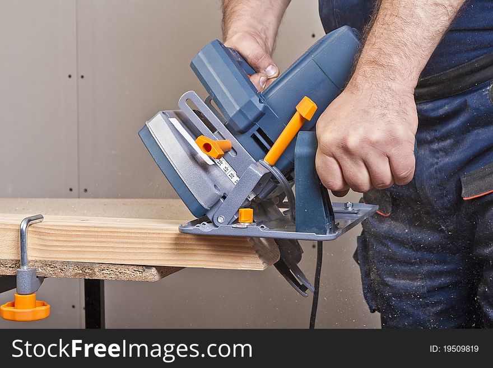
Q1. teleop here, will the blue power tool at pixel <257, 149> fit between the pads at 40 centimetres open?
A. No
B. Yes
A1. B. Yes

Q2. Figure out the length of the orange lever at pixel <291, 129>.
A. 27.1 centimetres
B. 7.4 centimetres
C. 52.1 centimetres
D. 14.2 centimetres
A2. B. 7.4 centimetres

